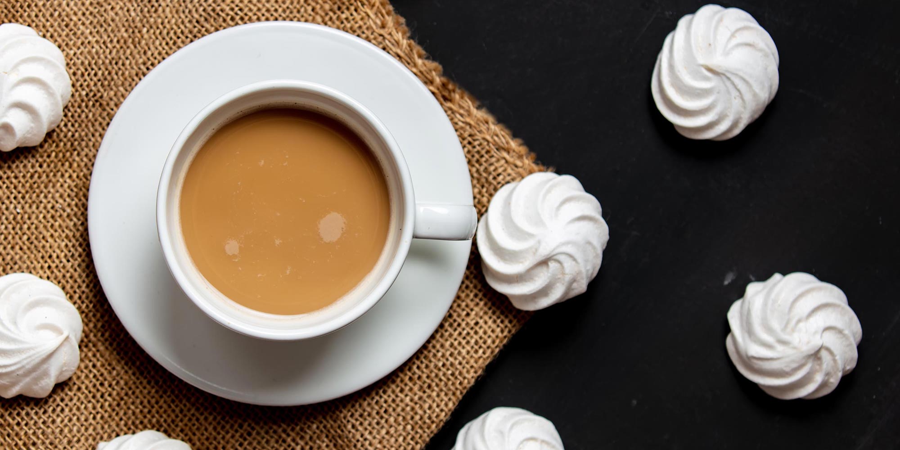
[request] Distance of the white meringue cookie at x=794, y=336 from the lens? (in cm) Just the number.
[reply] 44.8
[request] Give me the depth of the beige liquid at x=283, y=209. (in cm) Just the number.
[reply] 37.3
[request] depth of the cup rim at x=208, y=299
(in cm) Just the number.
[reply] 36.1
[request] How far back from the lens is the white ceramic cup at x=397, y=191? (in cm) Just the number.
[reply] 37.5
[request] In this picture, how far from the camera is the swirled meringue top at x=542, y=240? (in cm) Just the number.
[reply] 42.5
[request] Depth reading at the white saucer at x=144, y=252? (in cm) Just the number.
[reply] 38.8
